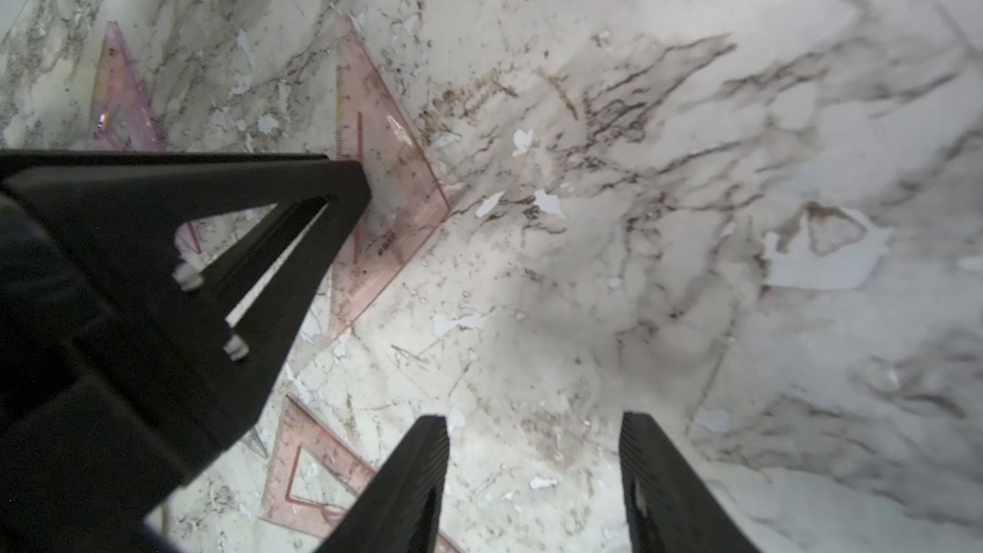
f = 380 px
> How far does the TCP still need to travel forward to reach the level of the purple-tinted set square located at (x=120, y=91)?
Approx. 14.5 centimetres.
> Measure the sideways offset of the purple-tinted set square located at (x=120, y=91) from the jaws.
Left: 21.6 centimetres.
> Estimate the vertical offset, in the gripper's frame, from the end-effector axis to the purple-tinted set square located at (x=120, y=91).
Up: 5.6 centimetres.
